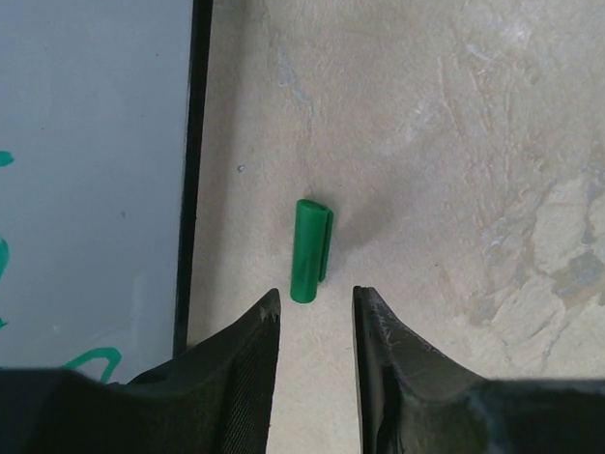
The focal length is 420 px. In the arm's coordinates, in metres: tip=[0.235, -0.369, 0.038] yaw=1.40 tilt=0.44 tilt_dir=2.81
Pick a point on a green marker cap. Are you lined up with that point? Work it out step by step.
Green marker cap: pixel (313, 214)
Where the gripper would land: (323, 273)
Offset right in the image ≈ -0.003 m
Offset up in the image ≈ 0.026 m
Image right, in the arm's axes = (cos(yaw), sin(yaw)) = (cos(1.40), sin(1.40)) = (0.170, 0.985)
Image up, in the arm's axes = (-sin(yaw), cos(yaw)) = (-0.985, 0.170)
Move = offset right × image right + offset up × image up = -0.003 × (0.170, 0.985) + 0.026 × (-0.985, 0.170) = (-0.026, 0.001) m
Goal = tip + move = (0.235, -0.369) + (-0.026, 0.001) = (0.209, -0.368) m
Length of the move = √((-0.026)² + 0.001²) = 0.026 m
Lined up (within 0.02 m)? 0.026 ≥ 0.02, so no
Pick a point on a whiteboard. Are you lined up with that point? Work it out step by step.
Whiteboard: pixel (59, 65)
Where the gripper would land: (323, 273)
Offset right in the image ≈ -0.052 m
Offset up in the image ≈ 0.078 m
Image right, in the arm's axes = (cos(yaw), sin(yaw)) = (cos(1.40), sin(1.40)) = (0.170, 0.985)
Image up, in the arm's axes = (-sin(yaw), cos(yaw)) = (-0.985, 0.170)
Move = offset right × image right + offset up × image up = -0.052 × (0.170, 0.985) + 0.078 × (-0.985, 0.170) = (-0.086, -0.038) m
Goal = tip + move = (0.235, -0.369) + (-0.086, -0.038) = (0.149, -0.407) m
Length of the move = √((-0.086)² + (-0.038)²) = 0.094 m
Lined up (within 0.02 m)? 0.094 ≥ 0.02, so no
